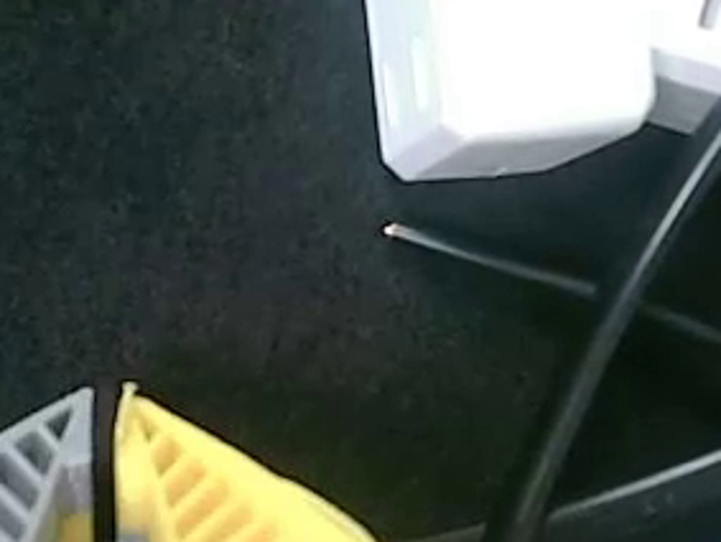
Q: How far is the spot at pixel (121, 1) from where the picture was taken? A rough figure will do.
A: around 127mm
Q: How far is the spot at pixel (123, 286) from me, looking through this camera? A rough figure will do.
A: around 126mm
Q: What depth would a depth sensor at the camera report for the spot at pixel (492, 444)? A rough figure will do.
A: around 134mm
